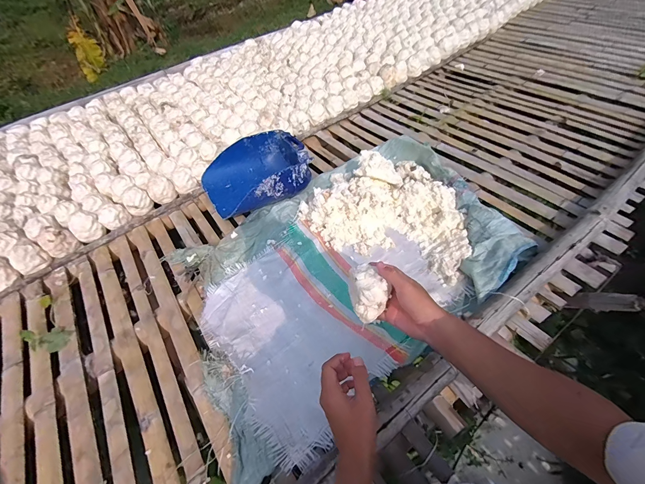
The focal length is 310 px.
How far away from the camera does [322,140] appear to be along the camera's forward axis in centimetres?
124.9

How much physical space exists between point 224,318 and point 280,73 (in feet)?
4.120

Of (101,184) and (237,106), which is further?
(237,106)

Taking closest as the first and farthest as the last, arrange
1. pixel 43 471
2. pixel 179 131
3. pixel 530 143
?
pixel 43 471 → pixel 530 143 → pixel 179 131

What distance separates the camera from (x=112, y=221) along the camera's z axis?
1.000m

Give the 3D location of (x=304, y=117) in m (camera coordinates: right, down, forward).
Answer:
(-0.072, -0.502, 1.254)

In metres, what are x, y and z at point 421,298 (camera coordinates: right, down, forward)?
(0.156, 0.088, 0.486)

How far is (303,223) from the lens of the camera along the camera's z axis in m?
0.939

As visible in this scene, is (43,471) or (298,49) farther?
(298,49)

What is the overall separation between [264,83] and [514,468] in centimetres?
181.8

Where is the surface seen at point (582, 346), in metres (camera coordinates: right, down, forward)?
(1.042, 0.418, 1.245)

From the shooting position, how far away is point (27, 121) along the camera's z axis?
54.90 inches

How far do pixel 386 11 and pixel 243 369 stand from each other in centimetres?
205.9

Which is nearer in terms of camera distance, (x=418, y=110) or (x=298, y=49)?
(x=418, y=110)

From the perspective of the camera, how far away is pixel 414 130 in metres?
1.216

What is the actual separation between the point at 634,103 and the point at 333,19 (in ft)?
4.990

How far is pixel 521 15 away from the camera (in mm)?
1743

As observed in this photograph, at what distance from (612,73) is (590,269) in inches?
41.86

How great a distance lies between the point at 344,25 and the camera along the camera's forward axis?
1.745 m

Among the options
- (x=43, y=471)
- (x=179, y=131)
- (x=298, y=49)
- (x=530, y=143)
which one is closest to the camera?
(x=43, y=471)

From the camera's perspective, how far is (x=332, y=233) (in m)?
0.892

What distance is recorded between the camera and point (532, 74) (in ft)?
4.336

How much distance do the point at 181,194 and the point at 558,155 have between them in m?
1.264
